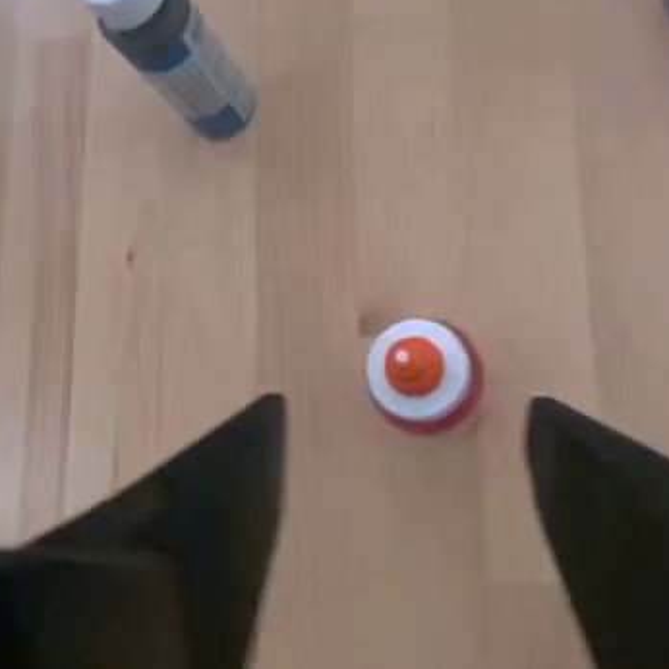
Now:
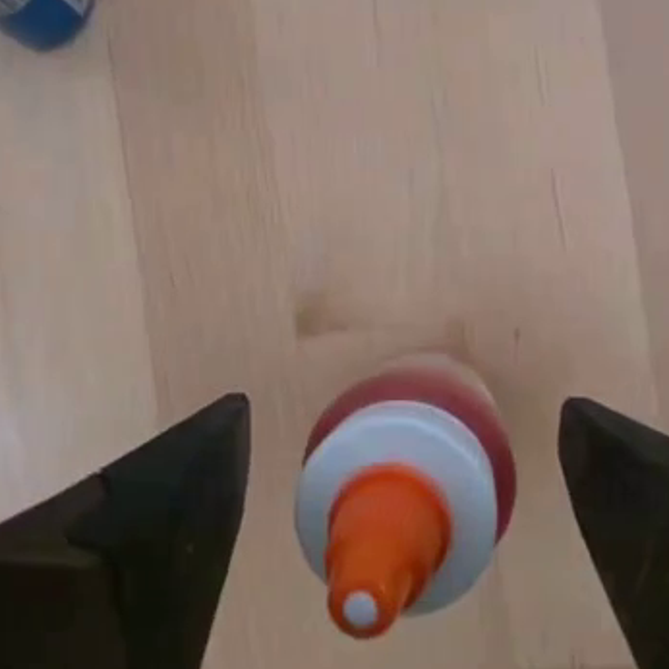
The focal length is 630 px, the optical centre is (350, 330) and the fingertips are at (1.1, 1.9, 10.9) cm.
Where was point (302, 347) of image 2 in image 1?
[361, 340]
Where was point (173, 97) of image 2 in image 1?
[295, 178]
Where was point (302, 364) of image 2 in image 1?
[361, 351]
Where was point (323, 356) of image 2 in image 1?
[375, 347]
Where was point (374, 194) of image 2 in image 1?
[420, 246]
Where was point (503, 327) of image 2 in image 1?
[499, 341]
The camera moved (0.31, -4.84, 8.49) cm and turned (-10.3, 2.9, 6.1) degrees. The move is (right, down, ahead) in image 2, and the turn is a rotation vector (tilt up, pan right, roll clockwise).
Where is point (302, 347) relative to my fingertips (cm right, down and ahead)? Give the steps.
Match in image 1: (361, 340)
Lens distortion: small
Without the rotation = (361, 340) rotated by (10.3, -2.9, -6.1) degrees = (324, 226)
Parallax in y = 226 - 347 = -121 px
Pixels from centre = 226 - 330 = -104 px
Depth = (focal length · move down - pixels from centre · move ahead) / parallax = (630 · (-4.84) - (-104) · 8.49) / (-121) = (-3049.2 - (-882.96)) / (-121) = -2166.24 / (-121) = 17.9 cm
Right of the camera = (x - centre x) · depth / focal length = (302 - 350) · 17.9 / 630 = -1.4 cm
Down from the camera = (y - centre y) · depth / focal length = (347 - 330) · 17.9 / 630 = 0.5 cm
Offset = (right, down, depth) - fingertips = (-1.4, 0.5, 17.9) - (1.1, 1.9, 10.9) = (-2.5, -1.4, 7.0) cm
Between the fingers? no
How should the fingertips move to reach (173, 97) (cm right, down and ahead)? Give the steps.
Match in image 1: (295, 178)
Lens distortion: small
Without the rotation = (295, 178) rotated by (10.3, -2.9, -6.1) degrees = (235, 59)
Parallax in x = 235 - 173 = 62 px
Pixels from centre = 235 - 350 = -115 px
Depth = (focal length · move right - pixels from centre · move ahead) / parallax = (630 · 0.31 - (-115) · 8.49) / 62 = (195.3 - (-976.35)) / 62 = 1171.65 / 62 = 18.9 cm
Right of the camera = (x - centre x) · depth / focal length = (173 - 350) · 18.9 / 630 = -5.3 cm
Down from the camera = (y - centre y) · depth / focal length = (97 - 330) · 18.9 / 630 = -7.0 cm
Offset = (right, down, depth) - fingertips = (-5.3, -7.0, 18.9) - (1.1, 1.9, 10.9) = (-6.4, -8.9, 8.0) cm
Between the fingers? no
